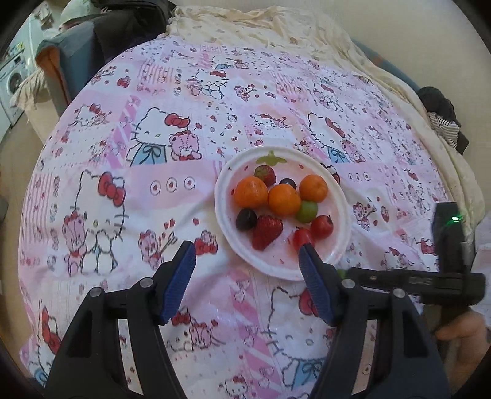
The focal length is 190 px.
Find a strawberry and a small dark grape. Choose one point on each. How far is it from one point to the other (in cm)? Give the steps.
Strawberry: pixel (268, 229), depth: about 21.5 cm
Small dark grape: pixel (246, 220), depth: about 21.8 cm
Gap across the image: about 2.8 cm
Depth gap = 21.8 - 21.5 = 0.3 cm
Straight-line distance = sqrt(gap across the image^2 + depth gap^2) = sqrt(2.8^2 + 0.3^2) = 2.8 cm
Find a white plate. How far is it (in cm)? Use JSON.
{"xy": [278, 261], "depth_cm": 21.6}
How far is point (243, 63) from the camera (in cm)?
44.7
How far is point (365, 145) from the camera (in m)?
0.366
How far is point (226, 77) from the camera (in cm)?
38.5
